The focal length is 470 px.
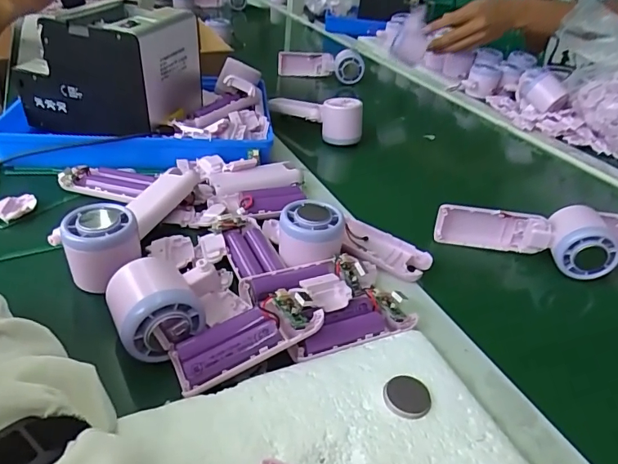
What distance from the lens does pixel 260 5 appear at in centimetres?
158.5

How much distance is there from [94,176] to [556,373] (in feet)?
1.825

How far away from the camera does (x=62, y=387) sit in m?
0.232

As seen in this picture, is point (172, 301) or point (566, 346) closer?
point (172, 301)

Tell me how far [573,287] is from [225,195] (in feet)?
1.199

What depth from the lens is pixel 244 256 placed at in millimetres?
414

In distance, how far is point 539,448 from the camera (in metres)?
0.296

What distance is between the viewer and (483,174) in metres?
0.893

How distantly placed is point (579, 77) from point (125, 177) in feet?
2.247

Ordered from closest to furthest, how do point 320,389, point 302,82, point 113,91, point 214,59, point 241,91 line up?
1. point 320,389
2. point 113,91
3. point 241,91
4. point 214,59
5. point 302,82

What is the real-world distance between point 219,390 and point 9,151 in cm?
39.2

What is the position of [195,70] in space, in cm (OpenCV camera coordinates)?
(-14.1, -20.1, 58.2)

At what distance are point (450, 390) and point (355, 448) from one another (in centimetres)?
7.9

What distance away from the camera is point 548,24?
0.859m

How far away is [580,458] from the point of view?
0.294m

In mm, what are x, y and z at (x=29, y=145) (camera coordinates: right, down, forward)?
(-305, -95, 509)

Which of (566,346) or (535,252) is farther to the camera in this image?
(566,346)

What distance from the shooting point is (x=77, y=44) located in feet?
1.608

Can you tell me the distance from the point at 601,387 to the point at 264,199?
1.411 feet

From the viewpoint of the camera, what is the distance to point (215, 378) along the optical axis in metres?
0.301

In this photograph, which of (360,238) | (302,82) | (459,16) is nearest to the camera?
(360,238)

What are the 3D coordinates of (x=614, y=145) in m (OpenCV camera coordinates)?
(0.461, -0.130, 0.704)
